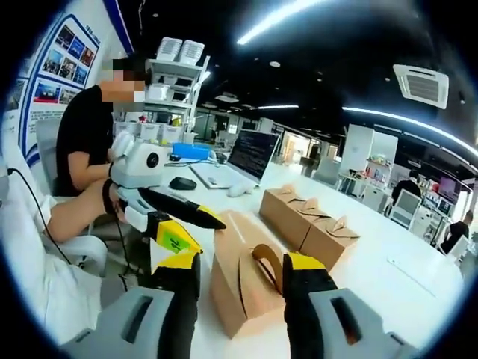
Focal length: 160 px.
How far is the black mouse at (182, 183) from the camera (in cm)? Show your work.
True size ≈ 9.4 cm
Edge pixels: (169, 183), (195, 183)
Size in the image = 195 - 169 = 26 px
Depth = focal length × true size / size in the image = 160 × 9.4 / 26 = 57.8 cm
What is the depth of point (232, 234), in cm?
21.4
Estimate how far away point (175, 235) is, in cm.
13.8
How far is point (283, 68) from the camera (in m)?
2.735
